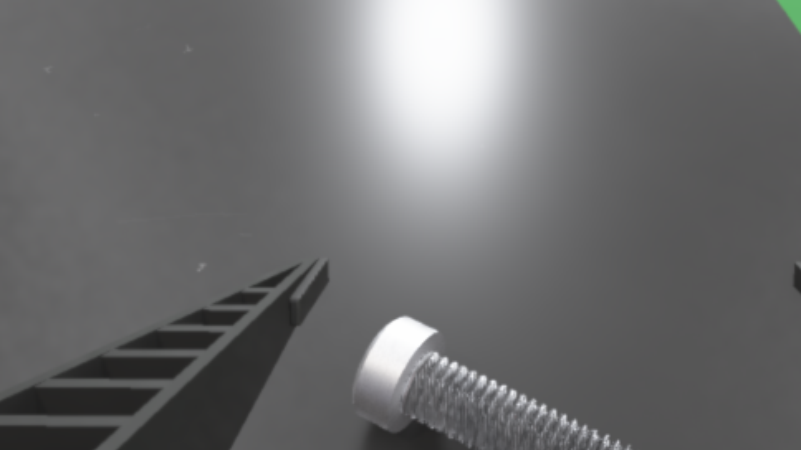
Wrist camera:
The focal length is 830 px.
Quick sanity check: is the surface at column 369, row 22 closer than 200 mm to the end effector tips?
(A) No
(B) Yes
(A) No

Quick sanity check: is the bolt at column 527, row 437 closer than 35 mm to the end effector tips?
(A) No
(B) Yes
(A) No

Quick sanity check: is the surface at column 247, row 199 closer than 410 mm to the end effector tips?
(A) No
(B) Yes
(B) Yes

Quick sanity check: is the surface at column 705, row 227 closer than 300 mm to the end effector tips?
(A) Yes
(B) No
(A) Yes

